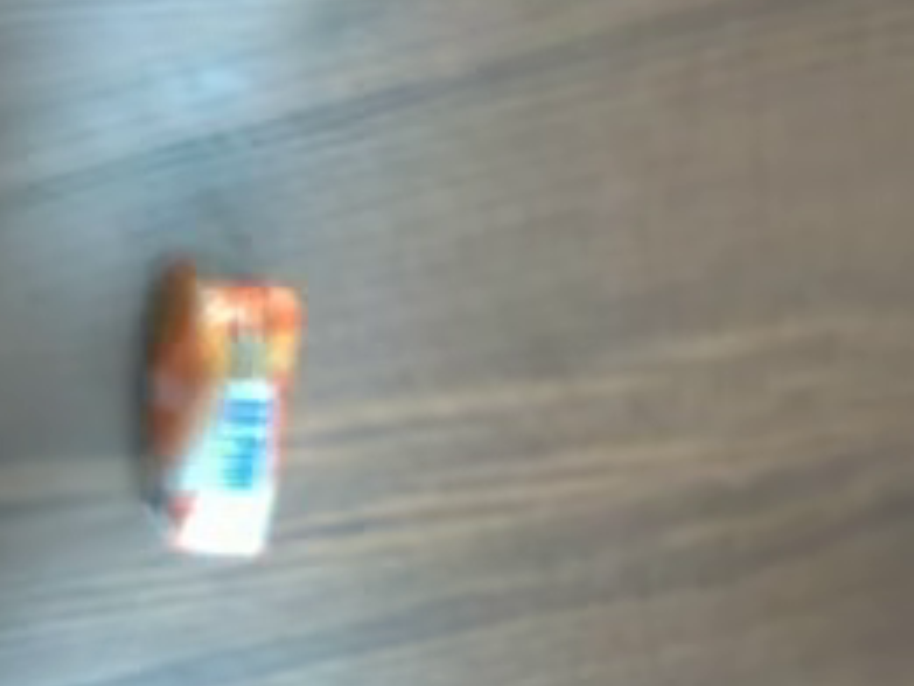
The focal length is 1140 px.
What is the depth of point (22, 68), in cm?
31.8
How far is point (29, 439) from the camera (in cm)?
33.2
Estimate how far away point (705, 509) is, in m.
0.406
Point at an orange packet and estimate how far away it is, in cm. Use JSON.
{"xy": [229, 323], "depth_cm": 29.6}
